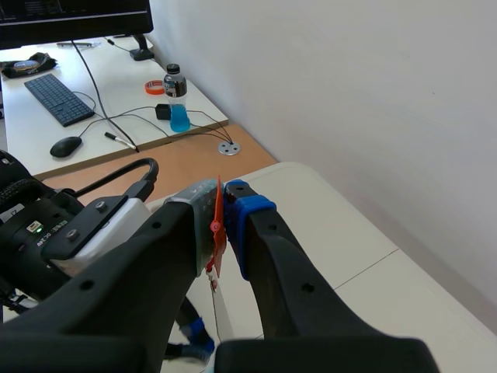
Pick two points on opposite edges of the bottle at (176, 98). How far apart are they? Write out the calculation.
True span ≈ 22.6 cm
Edge pixels: (172, 63), (181, 131)
Span in the image = √((181 - 172)² + (131 - 63)²) = 69 px
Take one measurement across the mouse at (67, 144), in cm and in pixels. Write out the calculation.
True span ≈ 8.9 cm
Edge pixels: (55, 156), (75, 137)
Span in the image = √((75 - 55)² + (156 - 137)²) = 28 px
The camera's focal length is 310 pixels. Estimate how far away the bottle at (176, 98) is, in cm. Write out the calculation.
Depth = focal length · true span / span in the image = 310 · 22.6 / 69 = 101.5 cm
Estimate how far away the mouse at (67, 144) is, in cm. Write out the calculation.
Depth = focal length · true span / span in the image = 310 · 8.9 / 28 = 98.5 cm
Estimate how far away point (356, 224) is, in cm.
53.4
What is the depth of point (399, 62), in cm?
54.5
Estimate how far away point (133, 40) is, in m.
1.619
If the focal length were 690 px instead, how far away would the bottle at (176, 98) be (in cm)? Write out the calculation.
Depth = focal length · true span / span in the image = 690 · 22.6 / 69 = 226.0 cm
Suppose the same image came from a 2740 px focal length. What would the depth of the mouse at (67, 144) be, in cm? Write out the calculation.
Depth = focal length · true span / span in the image = 2740 · 8.9 / 28 = 870.9 cm
